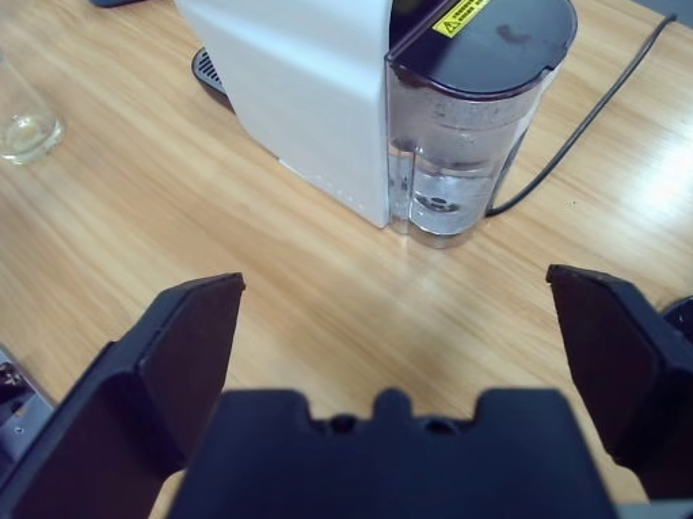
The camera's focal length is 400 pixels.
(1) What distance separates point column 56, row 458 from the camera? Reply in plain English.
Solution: About 63 millimetres.
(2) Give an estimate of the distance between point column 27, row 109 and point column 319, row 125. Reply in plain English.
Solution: The distance is about 300 millimetres.
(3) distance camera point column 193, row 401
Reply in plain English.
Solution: I'd say 96 millimetres.
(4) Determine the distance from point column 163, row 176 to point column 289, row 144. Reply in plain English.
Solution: Approximately 136 millimetres.
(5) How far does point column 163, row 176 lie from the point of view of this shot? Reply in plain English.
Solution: The depth is 409 millimetres.
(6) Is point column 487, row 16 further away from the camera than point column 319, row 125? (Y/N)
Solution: N.
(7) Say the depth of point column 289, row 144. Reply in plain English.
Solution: Point column 289, row 144 sits about 356 millimetres away.
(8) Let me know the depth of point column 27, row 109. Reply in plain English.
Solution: 410 millimetres.
